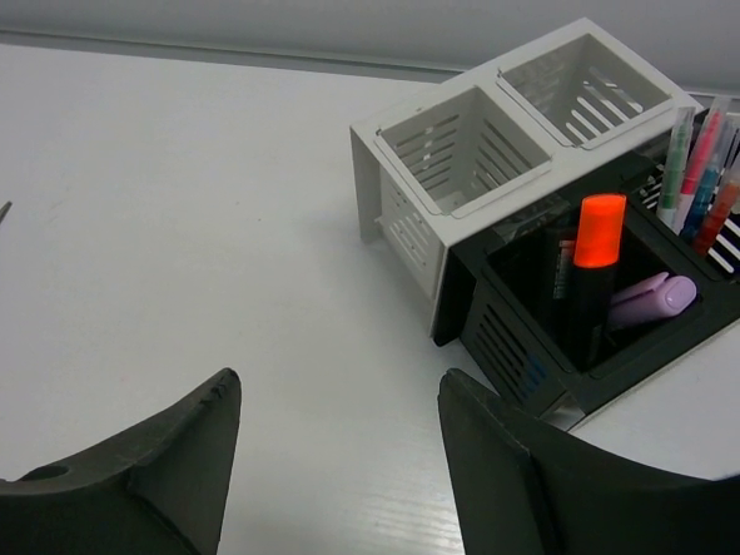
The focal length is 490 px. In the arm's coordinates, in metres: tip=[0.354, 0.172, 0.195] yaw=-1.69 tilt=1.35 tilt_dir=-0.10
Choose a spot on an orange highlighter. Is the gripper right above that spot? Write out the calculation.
Orange highlighter: pixel (596, 253)
Spot straight below the gripper: (372, 489)
Gap right in the image: about 0.122 m
Gap up in the image: about 0.086 m
Image right, in the arm's axes = (cos(yaw), sin(yaw)) = (cos(-1.69), sin(-1.69)) = (-0.119, -0.993)
Image up, in the arm's axes = (-sin(yaw), cos(yaw)) = (0.993, -0.119)
Move = gap right * image right + gap up * image up = 0.122 * (-0.119, -0.993) + 0.086 * (0.993, -0.119) = (0.071, -0.131) m
New position = tip + move = (0.354, 0.172) + (0.071, -0.131) = (0.425, 0.041) m
Length of the move = sqrt(0.071^2 + (-0.131)^2) = 0.149 m
Lined up (within 0.02 m)? 0.149 >= 0.02, so no
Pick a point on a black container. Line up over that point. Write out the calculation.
Black container: pixel (471, 307)
Spot straight below the gripper: (372, 489)
Gap right in the image: about 0.068 m
Gap up in the image: about 0.093 m
Image right, in the arm's axes = (cos(yaw), sin(yaw)) = (cos(-1.69), sin(-1.69)) = (-0.119, -0.993)
Image up, in the arm's axes = (-sin(yaw), cos(yaw)) = (0.993, -0.119)
Move = gap right * image right + gap up * image up = 0.068 * (-0.119, -0.993) + 0.093 * (0.993, -0.119) = (0.084, -0.079) m
New position = tip + move = (0.354, 0.172) + (0.084, -0.079) = (0.438, 0.093) m
Length of the move = sqrt(0.084^2 + (-0.079)^2) = 0.115 m
Lined up before moving (within 0.02 m)? 0.115 >= 0.02, so no
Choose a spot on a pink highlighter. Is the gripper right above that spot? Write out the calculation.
Pink highlighter: pixel (660, 297)
Spot straight below the gripper: (372, 489)
Gap right in the image: about 0.146 m
Gap up in the image: about 0.062 m
Image right, in the arm's axes = (cos(yaw), sin(yaw)) = (cos(-1.69), sin(-1.69)) = (-0.119, -0.993)
Image up, in the arm's axes = (-sin(yaw), cos(yaw)) = (0.993, -0.119)
Move = gap right * image right + gap up * image up = 0.146 * (-0.119, -0.993) + 0.062 * (0.993, -0.119) = (0.044, -0.152) m
New position = tip + move = (0.354, 0.172) + (0.044, -0.152) = (0.398, 0.020) m
Length of the move = sqrt(0.044^2 + (-0.152)^2) = 0.158 m
Lined up (within 0.02 m)? 0.158 >= 0.02, so no
